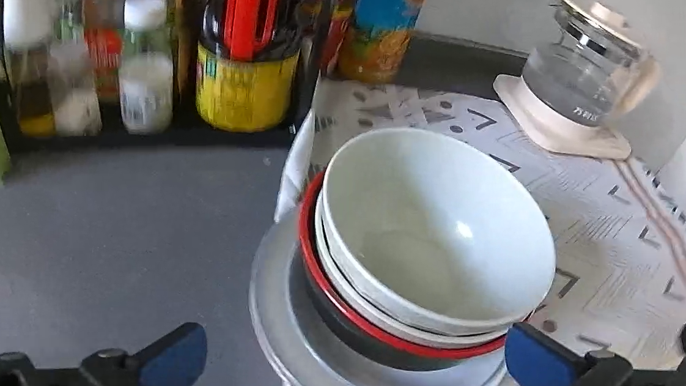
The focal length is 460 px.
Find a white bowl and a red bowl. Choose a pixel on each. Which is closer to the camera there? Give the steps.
White bowl: at (431, 230), depth: about 34.2 cm
Red bowl: at (306, 213), depth: about 27.7 cm
Depths: 27.7 < 34.2
Closer to the camera: red bowl
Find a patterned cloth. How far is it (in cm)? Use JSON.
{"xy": [636, 274], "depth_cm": 50.0}
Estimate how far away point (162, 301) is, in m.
0.336
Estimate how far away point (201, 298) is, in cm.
34.8
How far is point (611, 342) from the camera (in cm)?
42.1
